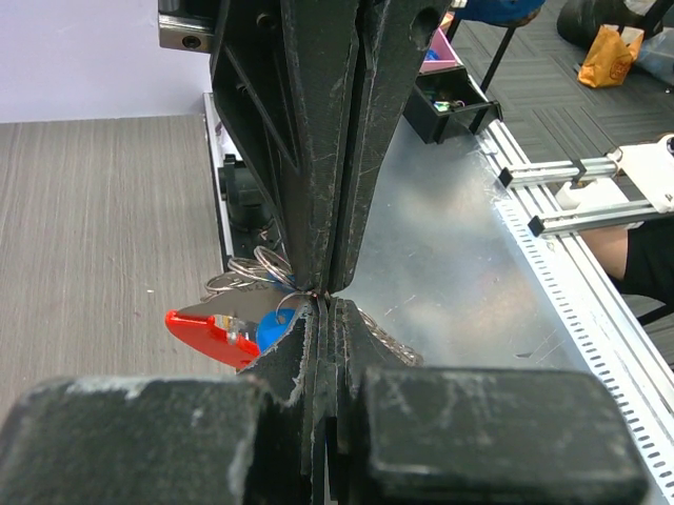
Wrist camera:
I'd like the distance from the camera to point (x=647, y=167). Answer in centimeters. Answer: Around 75.8 cm.
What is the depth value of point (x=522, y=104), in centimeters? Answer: Around 238.9 cm.
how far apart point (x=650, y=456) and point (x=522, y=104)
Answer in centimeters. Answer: Around 228.7 cm.
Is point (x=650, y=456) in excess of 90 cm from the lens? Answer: No.
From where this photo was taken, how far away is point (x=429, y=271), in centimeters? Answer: Around 62.6 cm.
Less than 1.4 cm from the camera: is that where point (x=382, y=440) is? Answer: No.
